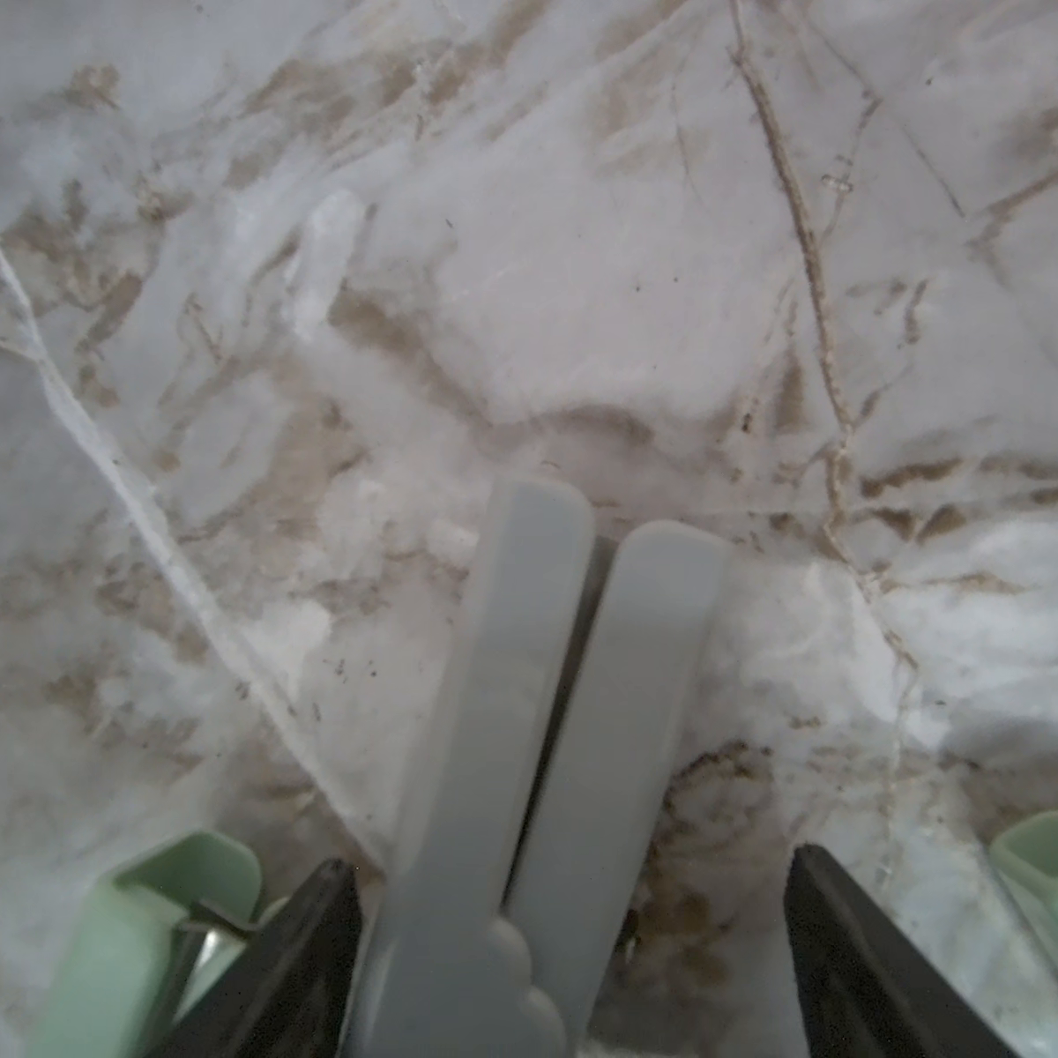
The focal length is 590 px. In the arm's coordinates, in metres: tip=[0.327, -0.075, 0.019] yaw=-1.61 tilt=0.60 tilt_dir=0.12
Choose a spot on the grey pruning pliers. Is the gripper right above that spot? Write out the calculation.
Grey pruning pliers: pixel (484, 724)
Going straight down, the gripper lands at: (562, 886)
Error right in the picture: about -0.009 m
Error up in the picture: about 0.026 m
Picture right, in the arm's axes = (cos(yaw), sin(yaw)) = (cos(-1.61), sin(-1.61)) = (-0.039, -0.999)
Picture up, in the arm's axes = (-sin(yaw), cos(yaw)) = (0.999, -0.039)
Move = error right * picture right + error up * picture up = -0.009 * (-0.039, -0.999) + 0.026 * (0.999, -0.039) = (0.026, 0.008) m
Target = tip + move = (0.327, -0.075) + (0.026, 0.008) = (0.353, -0.067) m
Distance to move = sqrt(0.026^2 + 0.008^2) = 0.027 m
Lined up (within 0.02 m)? 0.027 >= 0.02, so no
